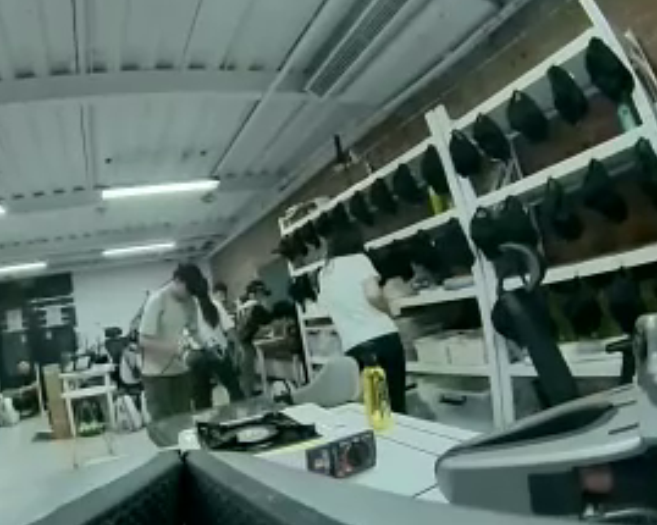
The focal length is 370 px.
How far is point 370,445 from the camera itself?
690 mm

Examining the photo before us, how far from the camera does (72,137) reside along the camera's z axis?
8.835ft

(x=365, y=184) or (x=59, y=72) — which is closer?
(x=59, y=72)

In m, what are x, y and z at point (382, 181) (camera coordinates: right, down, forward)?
(0.382, -0.552, 2.668)

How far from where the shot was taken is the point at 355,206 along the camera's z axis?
2902 mm

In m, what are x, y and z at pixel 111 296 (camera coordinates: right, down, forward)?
(-3.003, 0.493, 4.550)

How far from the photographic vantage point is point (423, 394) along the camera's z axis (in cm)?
260.1

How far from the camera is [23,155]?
2568 mm

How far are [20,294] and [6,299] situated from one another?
233 mm

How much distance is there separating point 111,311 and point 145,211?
1.545 meters

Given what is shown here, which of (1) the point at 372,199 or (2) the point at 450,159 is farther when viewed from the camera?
(1) the point at 372,199

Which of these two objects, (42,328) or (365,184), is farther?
(42,328)

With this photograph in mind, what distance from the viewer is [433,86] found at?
3.087m

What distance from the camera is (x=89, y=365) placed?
3.939 meters

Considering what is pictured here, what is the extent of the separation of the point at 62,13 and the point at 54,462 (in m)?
3.847

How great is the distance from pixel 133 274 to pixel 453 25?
4.759 meters

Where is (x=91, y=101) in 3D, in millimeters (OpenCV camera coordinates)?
(-1534, -1161, 2052)

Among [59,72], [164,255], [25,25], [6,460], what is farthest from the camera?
[164,255]

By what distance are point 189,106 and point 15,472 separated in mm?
3838

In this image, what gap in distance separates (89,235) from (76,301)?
0.976 meters

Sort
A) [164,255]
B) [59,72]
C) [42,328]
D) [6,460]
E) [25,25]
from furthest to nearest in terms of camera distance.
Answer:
[164,255] → [42,328] → [6,460] → [59,72] → [25,25]

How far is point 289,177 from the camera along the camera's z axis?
4783mm

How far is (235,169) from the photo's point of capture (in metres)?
4.679
